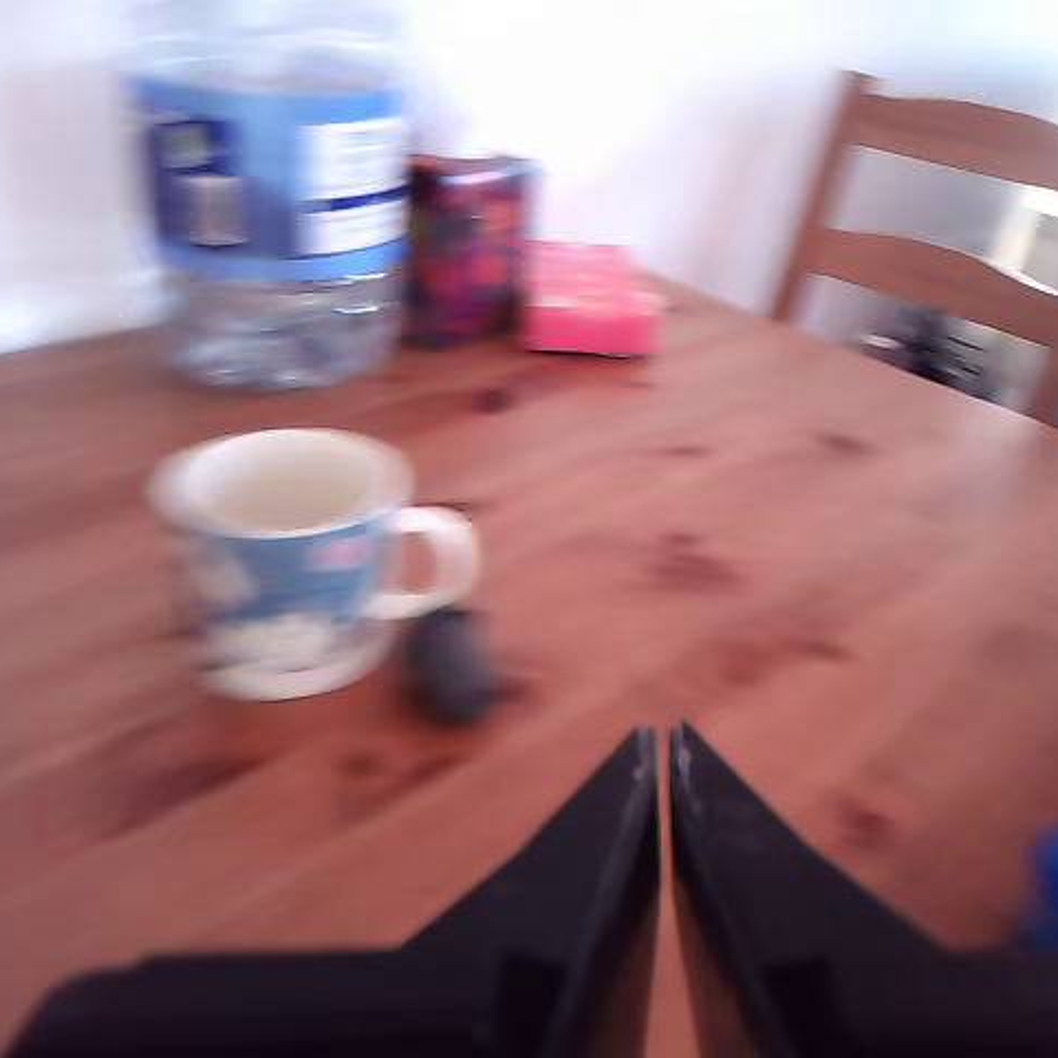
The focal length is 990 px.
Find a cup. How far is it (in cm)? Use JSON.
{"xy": [287, 541], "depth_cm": 35.3}
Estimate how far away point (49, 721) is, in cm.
36.0
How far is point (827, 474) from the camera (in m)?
0.59
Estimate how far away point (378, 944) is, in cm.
29.8
